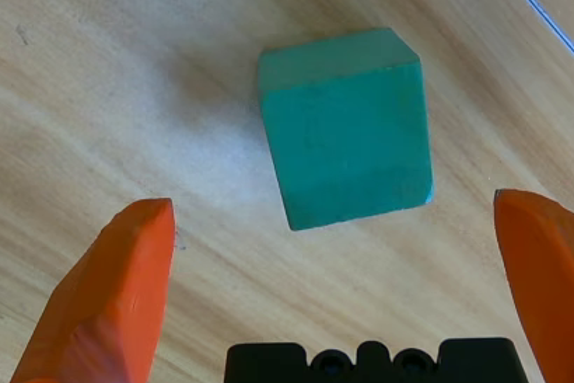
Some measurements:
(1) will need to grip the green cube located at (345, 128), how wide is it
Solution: The real-world width of the green cube located at (345, 128) is close to 40 mm.
